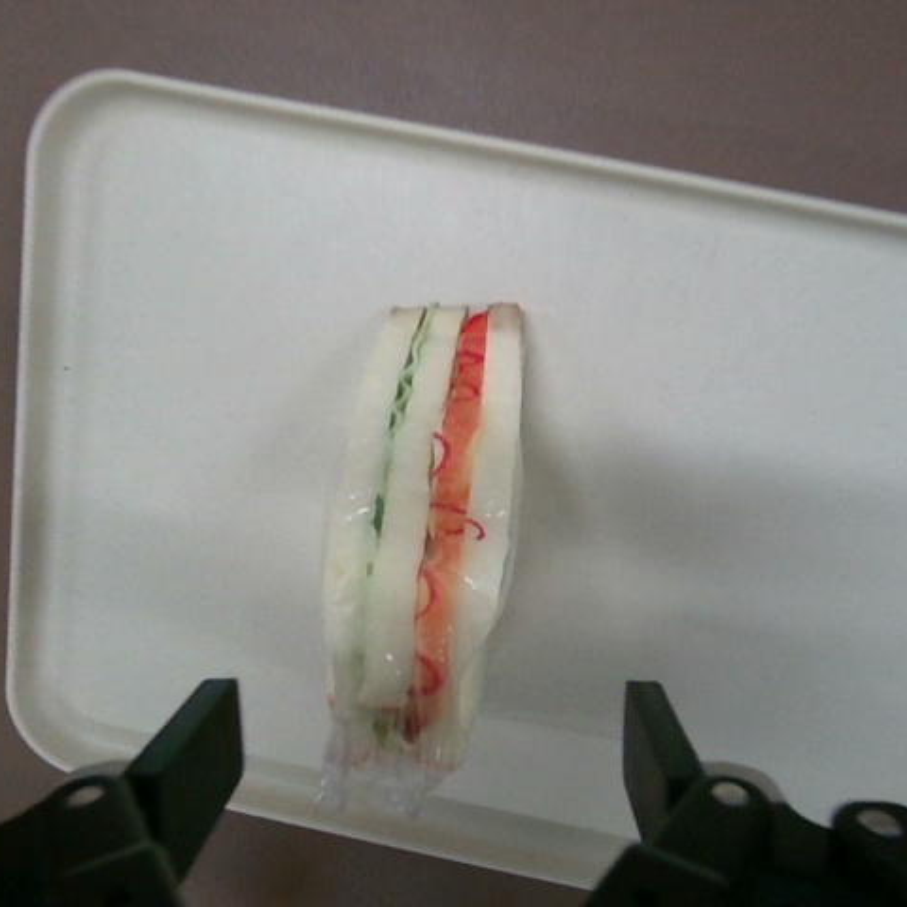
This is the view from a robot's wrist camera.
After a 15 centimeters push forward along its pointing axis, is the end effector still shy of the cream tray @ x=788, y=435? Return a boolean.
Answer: false
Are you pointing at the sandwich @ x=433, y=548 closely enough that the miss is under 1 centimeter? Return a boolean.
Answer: false
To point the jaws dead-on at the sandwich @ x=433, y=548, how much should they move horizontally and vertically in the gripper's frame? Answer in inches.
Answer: 0.1 inches to the left, 1.0 inches up
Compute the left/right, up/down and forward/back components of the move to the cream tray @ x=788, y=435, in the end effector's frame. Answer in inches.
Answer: 4.6 inches to the right, 1.8 inches up, 3.9 inches forward
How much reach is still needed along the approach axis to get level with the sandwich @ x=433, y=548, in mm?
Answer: 30 millimeters
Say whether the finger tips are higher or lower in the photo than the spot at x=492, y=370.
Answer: lower
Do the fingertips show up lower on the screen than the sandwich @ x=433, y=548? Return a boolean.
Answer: true
